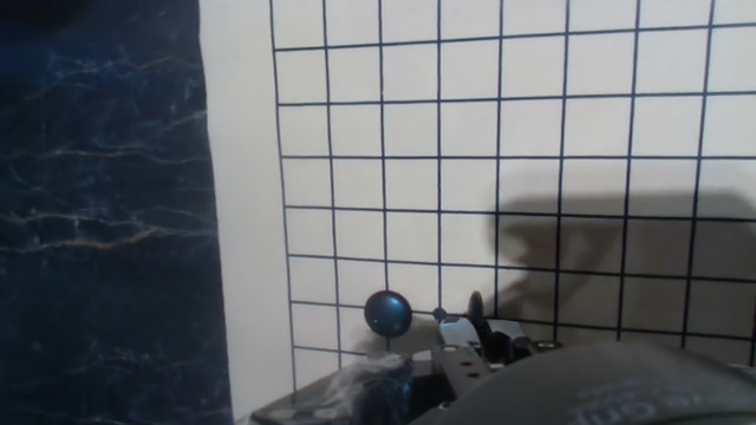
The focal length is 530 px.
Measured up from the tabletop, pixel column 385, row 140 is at 0.0 cm.
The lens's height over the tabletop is 21.9 cm.
